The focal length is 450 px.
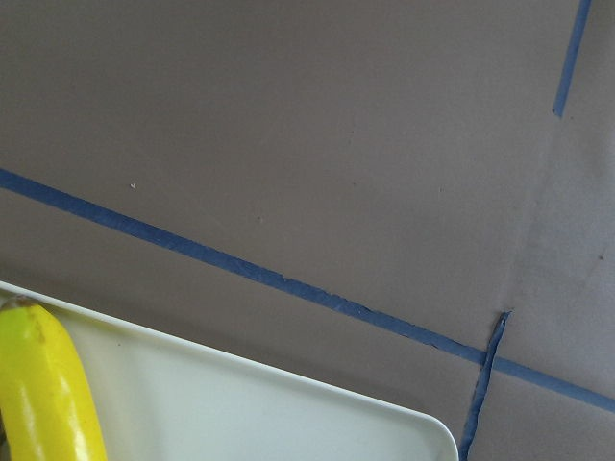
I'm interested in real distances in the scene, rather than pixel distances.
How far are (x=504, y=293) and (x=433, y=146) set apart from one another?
0.123 metres

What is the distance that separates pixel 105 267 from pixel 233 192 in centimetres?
8.8

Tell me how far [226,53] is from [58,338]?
0.649ft

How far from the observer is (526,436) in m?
0.333

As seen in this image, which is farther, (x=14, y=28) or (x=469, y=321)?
(x=469, y=321)

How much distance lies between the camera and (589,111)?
0.373 m

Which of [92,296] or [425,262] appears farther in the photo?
[425,262]

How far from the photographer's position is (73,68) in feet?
0.873

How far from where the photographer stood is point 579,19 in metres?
0.379

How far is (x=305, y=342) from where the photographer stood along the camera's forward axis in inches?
11.50

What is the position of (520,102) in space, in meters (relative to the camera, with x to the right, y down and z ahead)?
(0.168, -0.104, 0.354)

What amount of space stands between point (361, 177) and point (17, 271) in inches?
8.60

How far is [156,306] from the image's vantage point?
0.881ft

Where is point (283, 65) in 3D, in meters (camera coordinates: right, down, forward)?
(-0.016, -0.113, 0.303)

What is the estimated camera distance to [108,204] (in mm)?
266

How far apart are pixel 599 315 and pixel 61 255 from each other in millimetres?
395

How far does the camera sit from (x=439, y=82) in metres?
0.335

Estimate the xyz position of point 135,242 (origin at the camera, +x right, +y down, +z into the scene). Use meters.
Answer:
(-0.103, 0.006, 0.269)

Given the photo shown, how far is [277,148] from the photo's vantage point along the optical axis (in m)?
0.297

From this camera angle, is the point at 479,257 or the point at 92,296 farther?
the point at 479,257

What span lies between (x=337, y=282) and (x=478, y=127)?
6.45 inches
